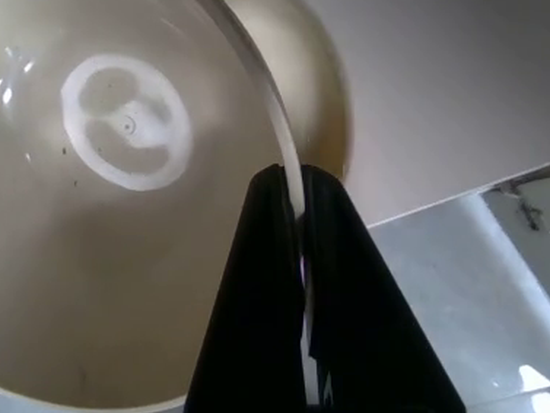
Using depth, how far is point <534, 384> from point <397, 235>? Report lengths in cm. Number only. 22.6
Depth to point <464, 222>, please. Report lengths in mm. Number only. 585
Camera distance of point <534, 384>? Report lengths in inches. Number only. 22.0
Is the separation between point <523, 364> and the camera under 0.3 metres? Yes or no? no
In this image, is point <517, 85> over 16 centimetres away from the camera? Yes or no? yes
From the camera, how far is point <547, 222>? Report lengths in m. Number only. 0.344
